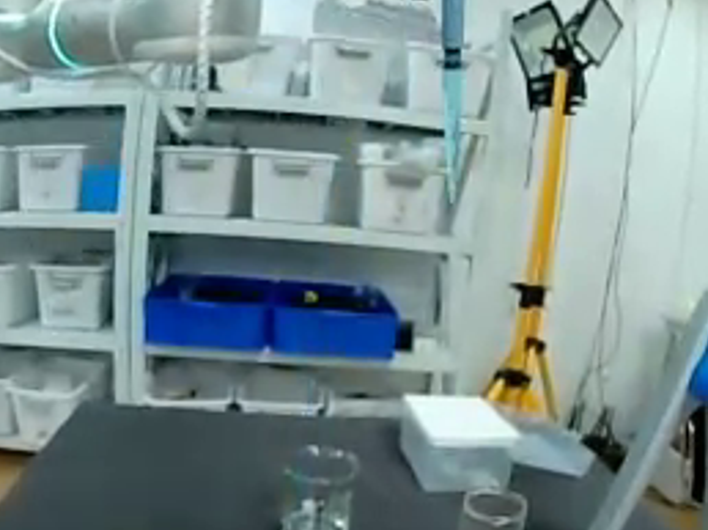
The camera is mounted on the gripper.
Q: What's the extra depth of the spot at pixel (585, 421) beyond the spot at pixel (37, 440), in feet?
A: 2.7 feet
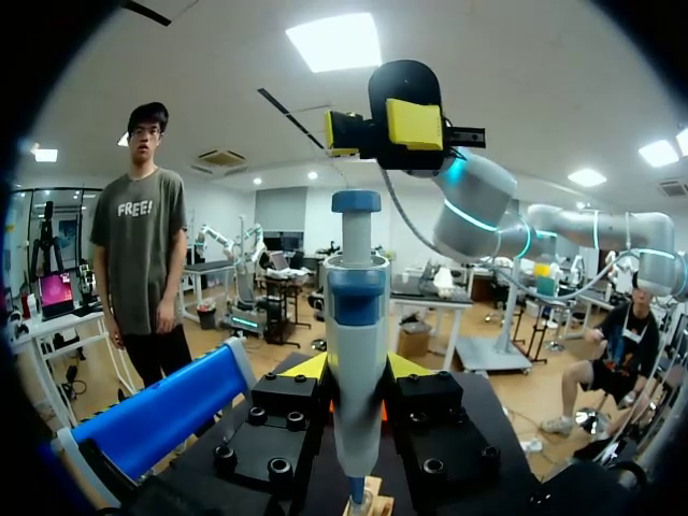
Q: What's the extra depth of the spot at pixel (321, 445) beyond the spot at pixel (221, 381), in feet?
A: 0.5 feet
